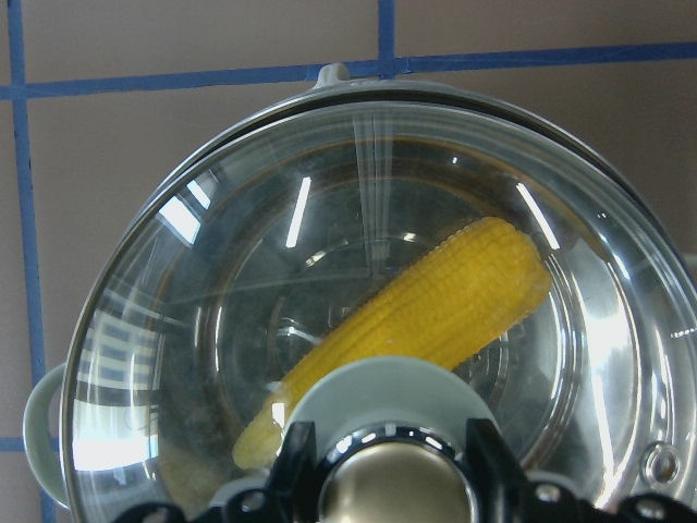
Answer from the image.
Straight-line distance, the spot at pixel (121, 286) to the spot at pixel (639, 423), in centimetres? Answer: 21.4 centimetres.
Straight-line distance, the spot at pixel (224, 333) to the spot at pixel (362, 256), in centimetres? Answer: 8.2 centimetres.
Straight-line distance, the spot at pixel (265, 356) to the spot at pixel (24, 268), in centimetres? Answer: 18.8 centimetres.
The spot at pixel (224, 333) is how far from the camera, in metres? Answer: 0.263 metres.
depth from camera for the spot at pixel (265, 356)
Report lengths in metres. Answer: 0.277 metres.
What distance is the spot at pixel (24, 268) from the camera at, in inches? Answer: 13.2 inches.
